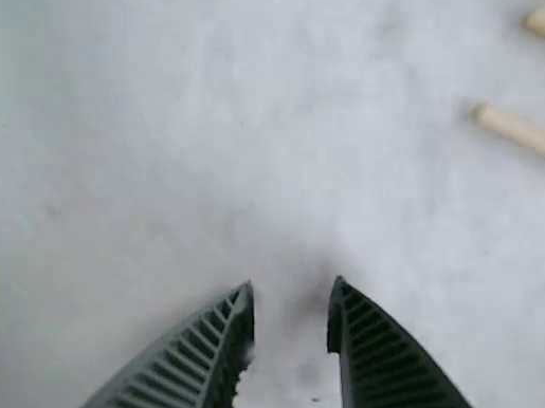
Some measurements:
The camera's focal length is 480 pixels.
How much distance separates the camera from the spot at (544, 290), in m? It's 0.119m away.
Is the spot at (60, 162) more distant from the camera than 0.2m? No.
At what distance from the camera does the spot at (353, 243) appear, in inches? Depth: 5.0in.
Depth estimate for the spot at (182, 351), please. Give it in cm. 10.0cm.
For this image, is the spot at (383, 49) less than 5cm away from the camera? No.
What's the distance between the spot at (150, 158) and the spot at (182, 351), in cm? I get 5.7cm.
